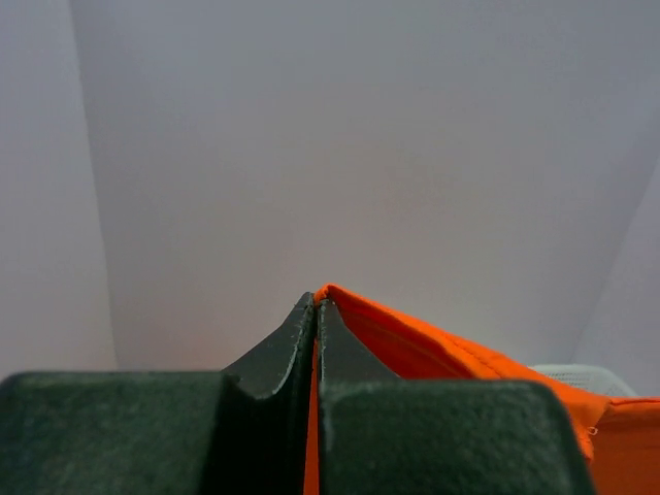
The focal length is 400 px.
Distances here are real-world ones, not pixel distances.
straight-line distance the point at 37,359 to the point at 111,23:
20.1 inches
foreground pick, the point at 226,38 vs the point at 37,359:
the point at 37,359
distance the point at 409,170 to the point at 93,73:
23.0 inches
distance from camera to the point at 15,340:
18.8 inches
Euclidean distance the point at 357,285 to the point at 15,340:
24.3 inches
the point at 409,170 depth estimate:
32.2 inches
